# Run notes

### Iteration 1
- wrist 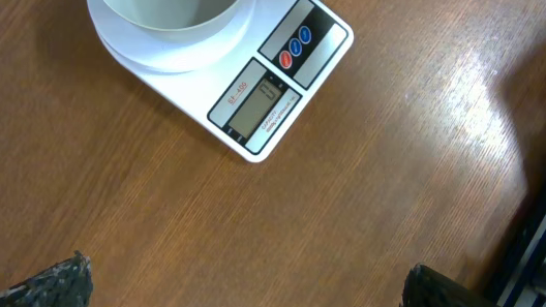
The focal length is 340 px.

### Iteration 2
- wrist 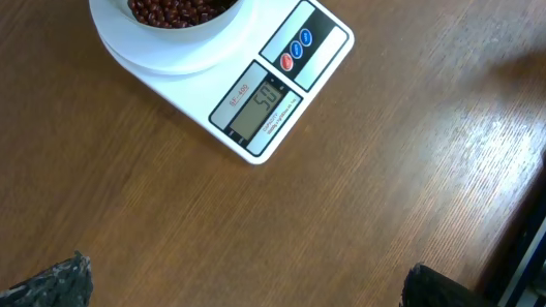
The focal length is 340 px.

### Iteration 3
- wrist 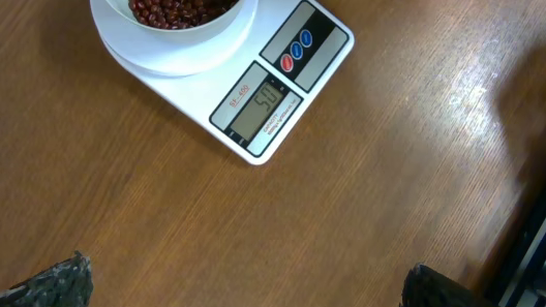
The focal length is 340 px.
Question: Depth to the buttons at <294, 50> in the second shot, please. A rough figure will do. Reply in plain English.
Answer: Around 30 cm.

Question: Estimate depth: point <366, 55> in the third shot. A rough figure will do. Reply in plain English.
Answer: Estimated at 33 cm.

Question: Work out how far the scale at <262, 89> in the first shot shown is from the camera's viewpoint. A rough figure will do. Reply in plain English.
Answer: Roughly 29 cm from the viewpoint.

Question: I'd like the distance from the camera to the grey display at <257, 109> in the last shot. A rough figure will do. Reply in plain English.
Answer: Depth: 29 cm.

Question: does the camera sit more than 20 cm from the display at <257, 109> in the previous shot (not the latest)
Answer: yes

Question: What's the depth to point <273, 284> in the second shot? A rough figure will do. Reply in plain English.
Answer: Roughly 29 cm.

